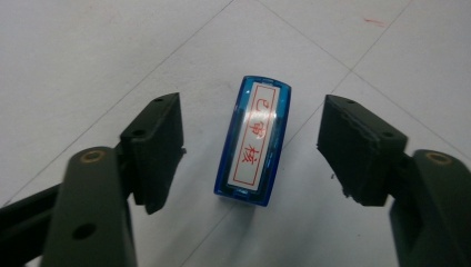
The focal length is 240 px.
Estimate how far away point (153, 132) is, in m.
0.08
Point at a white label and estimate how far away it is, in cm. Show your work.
Pixel: (260, 109)
Edges: (242, 187), (267, 86)
Apparent size = √((267 - 242)² + (187 - 86)²) = 104 px
True size ≈ 3.7 cm
Depth = focal length × true size / apparent size = 240 × 3.7 / 104 = 8.5 cm
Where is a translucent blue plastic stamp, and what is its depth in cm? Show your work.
Pixel: (256, 132)
Edges: (240, 200), (270, 79)
Apparent size = √((270 - 240)² + (200 - 79)²) = 125 px
True size ≈ 4.5 cm
Depth = focal length × true size / apparent size = 240 × 4.5 / 125 = 8.6 cm
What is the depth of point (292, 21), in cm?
16.1
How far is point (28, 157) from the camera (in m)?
0.14
